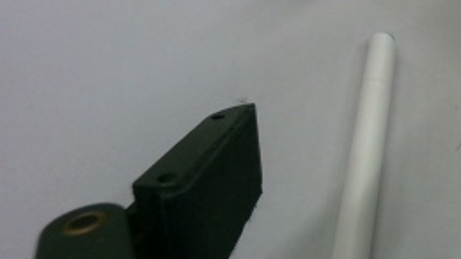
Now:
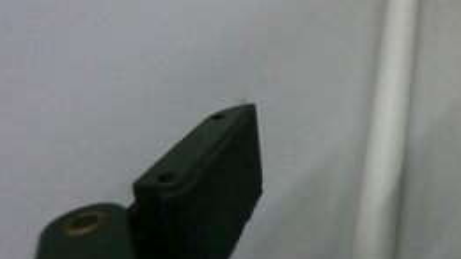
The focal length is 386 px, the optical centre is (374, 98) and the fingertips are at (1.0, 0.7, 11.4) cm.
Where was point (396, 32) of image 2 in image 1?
[371, 100]
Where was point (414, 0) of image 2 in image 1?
[390, 68]
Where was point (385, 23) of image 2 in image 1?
[362, 91]
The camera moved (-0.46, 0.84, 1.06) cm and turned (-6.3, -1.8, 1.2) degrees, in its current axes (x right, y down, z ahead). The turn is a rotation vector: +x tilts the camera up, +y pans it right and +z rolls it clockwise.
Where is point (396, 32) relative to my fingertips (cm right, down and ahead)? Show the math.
Same point in image 1: (371, 100)
Lens distortion: small
Without the rotation = (371, 100) rotated by (6.3, 1.8, -1.2) degrees = (383, 57)
Shift in y = 57 - 32 = 25 px
Pixels from centre = 57 - 98 = -41 px
Depth = (focal length * move down - pixels from centre * move ahead) / shift = (386 * 0.84 - (-41) * 1.06) / 25 = (324.24 - (-43.46)) / 25 = 367.7 / 25 = 14.7 cm
Right of the camera = (x - centre x) * depth / focal length = (396 - 374) * 14.7 / 386 = 0.8 cm
Down from the camera = (y - centre y) * depth / focal length = (32 - 98) * 14.7 / 386 = -2.5 cm
Offset = (right, down, depth) - fingertips = (0.8, -2.5, 14.7) - (1.0, 0.7, 11.4) = (-0.2, -3.2, 3.3) cm
Is that point where the fingertips would close? no
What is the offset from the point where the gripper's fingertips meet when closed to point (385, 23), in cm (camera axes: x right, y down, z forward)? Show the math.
Same point in image 1: (362, 91)
Lens distortion: small
Without the rotation = (362, 91) rotated by (6.3, 1.8, -1.2) degrees = (374, 48)
Shift in y = 48 - 23 = 25 px
Pixels from centre = 48 - 98 = -50 px
Depth = (focal length * move down - pixels from centre * move ahead) / shift = (386 * 0.84 - (-50) * 1.06) / 25 = (324.24 - (-53)) / 25 = 377.24 / 25 = 15.1 cm
Right of the camera = (x - centre x) * depth / focal length = (385 - 374) * 15.1 / 386 = 0.4 cm
Down from the camera = (y - centre y) * depth / focal length = (23 - 98) * 15.1 / 386 = -2.9 cm
Offset = (right, down, depth) - fingertips = (0.4, -2.9, 15.1) - (1.0, 0.7, 11.4) = (-0.6, -3.6, 3.7) cm
Is that point where the fingertips would close? no
